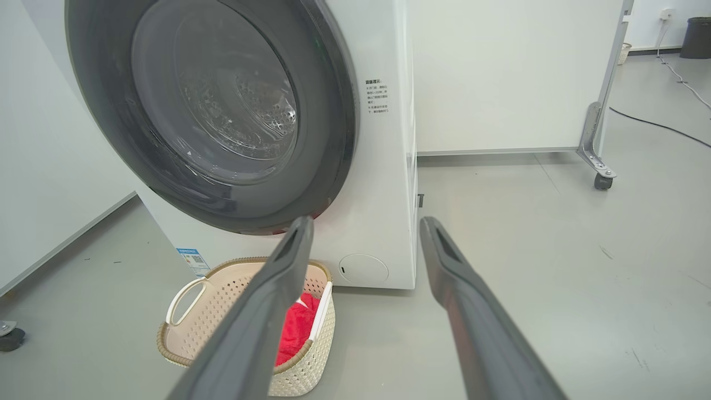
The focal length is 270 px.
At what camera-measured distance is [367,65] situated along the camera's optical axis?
34.7 cm

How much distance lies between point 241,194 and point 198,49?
23.8cm

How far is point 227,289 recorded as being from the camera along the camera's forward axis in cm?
58.4

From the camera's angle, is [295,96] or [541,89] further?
[541,89]

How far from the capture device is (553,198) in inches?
32.19

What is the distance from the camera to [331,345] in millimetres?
537

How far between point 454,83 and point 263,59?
27.24 inches

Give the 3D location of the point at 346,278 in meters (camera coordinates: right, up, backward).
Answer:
(-0.014, -0.177, -0.598)

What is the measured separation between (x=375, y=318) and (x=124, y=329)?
0.62 meters

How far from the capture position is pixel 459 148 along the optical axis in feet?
3.32

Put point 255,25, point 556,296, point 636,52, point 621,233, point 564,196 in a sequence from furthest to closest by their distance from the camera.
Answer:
point 636,52
point 564,196
point 621,233
point 556,296
point 255,25

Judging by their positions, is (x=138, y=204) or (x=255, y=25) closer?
(x=255, y=25)

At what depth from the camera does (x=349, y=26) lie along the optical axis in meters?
0.33

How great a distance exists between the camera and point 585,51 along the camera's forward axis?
750 millimetres

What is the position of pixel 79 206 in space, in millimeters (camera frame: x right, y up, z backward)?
(-1014, -33, -977)

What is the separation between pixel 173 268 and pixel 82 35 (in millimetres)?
650

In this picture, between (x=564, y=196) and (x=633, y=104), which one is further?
(x=633, y=104)

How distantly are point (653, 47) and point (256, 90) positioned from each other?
334.4 centimetres

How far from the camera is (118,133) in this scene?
0.45m

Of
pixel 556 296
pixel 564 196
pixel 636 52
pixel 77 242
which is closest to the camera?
pixel 556 296

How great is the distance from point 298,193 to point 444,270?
1.262 ft

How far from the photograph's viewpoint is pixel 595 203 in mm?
771

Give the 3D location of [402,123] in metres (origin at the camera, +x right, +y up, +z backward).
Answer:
(0.068, 0.104, -0.382)
